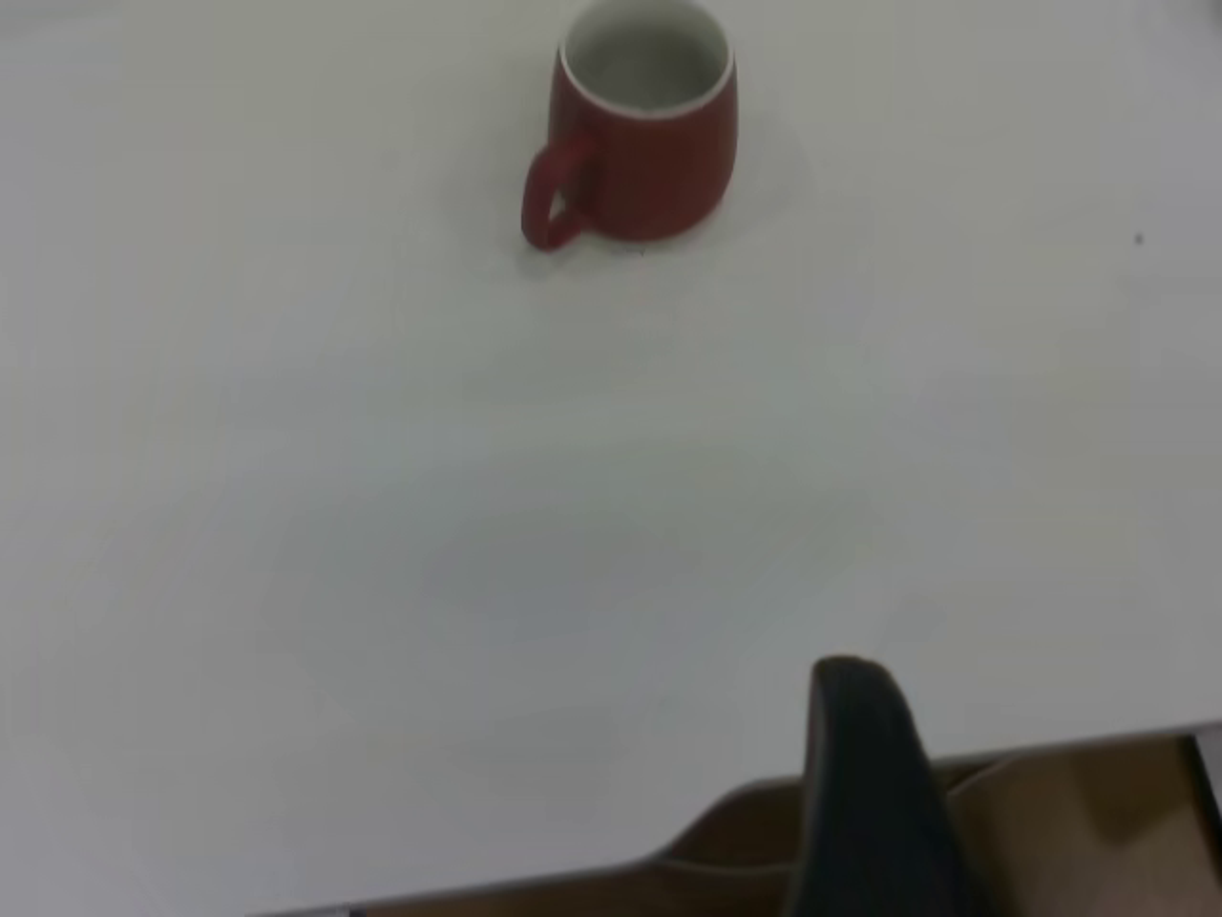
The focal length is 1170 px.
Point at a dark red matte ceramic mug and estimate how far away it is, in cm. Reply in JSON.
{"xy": [638, 157], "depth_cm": 52.7}
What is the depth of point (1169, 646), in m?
0.496
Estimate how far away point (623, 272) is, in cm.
57.4
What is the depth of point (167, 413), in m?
0.532
